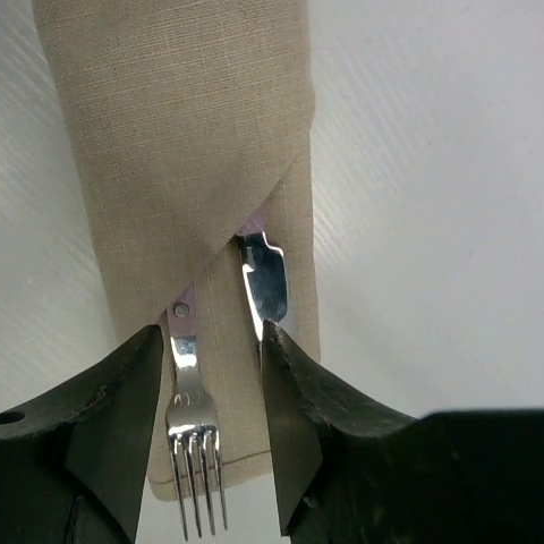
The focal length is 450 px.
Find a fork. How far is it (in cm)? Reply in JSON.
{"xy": [193, 425], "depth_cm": 20.1}
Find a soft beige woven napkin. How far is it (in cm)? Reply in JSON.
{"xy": [185, 95], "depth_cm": 14.1}
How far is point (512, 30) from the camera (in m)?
0.18
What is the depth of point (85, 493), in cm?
6.8
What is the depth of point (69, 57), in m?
0.14
